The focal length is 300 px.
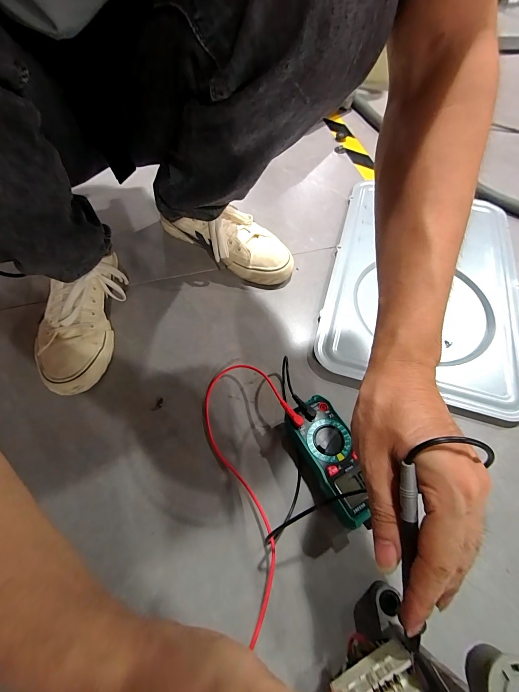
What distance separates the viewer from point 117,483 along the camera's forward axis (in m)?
0.360

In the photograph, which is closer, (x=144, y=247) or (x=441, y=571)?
(x=441, y=571)

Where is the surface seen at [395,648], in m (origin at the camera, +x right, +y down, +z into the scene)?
(0.089, 0.197, 0.195)

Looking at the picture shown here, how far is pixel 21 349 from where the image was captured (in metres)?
0.452

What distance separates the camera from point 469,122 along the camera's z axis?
0.201 meters

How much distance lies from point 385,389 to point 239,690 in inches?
6.29

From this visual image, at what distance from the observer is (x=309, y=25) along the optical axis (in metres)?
0.165

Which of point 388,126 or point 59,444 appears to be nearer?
point 388,126

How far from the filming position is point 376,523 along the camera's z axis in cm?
18.3

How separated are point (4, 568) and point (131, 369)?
1.030 feet

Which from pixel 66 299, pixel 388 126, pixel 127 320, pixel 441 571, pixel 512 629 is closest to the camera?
pixel 441 571

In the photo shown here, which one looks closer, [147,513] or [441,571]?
[441,571]

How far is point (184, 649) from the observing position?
0.130 meters

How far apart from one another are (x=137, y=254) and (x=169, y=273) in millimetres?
78

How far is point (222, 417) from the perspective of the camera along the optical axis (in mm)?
399

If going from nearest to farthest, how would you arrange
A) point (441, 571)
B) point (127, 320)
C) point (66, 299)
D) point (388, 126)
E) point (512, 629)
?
point (441, 571) < point (388, 126) < point (512, 629) < point (66, 299) < point (127, 320)

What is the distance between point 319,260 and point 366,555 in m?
0.436

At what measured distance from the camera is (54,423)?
1.299 ft

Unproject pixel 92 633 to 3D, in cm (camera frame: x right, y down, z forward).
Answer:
(-7.1, 12.2, 12.7)

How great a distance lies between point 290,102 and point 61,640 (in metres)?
0.323

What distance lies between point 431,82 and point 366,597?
1.474 feet

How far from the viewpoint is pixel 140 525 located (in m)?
0.339

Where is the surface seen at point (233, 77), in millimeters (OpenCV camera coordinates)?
(-17, -175, 195)
